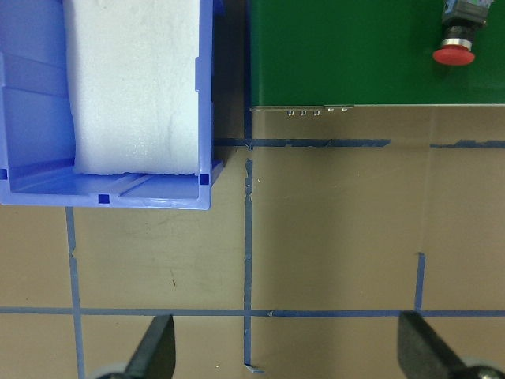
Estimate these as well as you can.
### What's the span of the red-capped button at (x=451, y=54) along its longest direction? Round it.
About 0.04 m.

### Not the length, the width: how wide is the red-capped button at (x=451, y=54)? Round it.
About 0.02 m.

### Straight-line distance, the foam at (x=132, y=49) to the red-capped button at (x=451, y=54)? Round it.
About 0.35 m.

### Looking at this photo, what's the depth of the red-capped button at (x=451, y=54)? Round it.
About 0.38 m.

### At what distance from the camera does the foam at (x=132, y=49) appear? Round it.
About 0.43 m.

